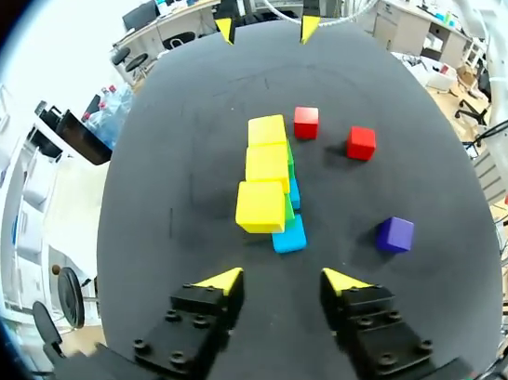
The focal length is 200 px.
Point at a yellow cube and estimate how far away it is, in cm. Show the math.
Location: (260, 200)
Opposite edges: (236, 207), (284, 207)
Apparent size = 284 − 236 = 48 px
Actual size ≈ 3.2 cm
Distance = focal length × actual size / apparent size = 200 × 3.2 / 48 = 13.3 cm
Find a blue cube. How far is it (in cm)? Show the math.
Location: (292, 240)
Opposite edges: (271, 237), (303, 231)
Apparent size = √((303 − 271)² + (237 − 231)²) = 33 px
Actual size ≈ 3.0 cm
Distance = focal length × actual size / apparent size = 200 × 3.0 / 33 = 18.2 cm
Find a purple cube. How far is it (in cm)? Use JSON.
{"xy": [395, 235], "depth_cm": 17.1}
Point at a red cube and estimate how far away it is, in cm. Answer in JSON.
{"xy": [362, 137], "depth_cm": 21.6}
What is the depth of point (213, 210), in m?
0.23
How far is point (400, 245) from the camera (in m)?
0.17
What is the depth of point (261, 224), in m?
0.13
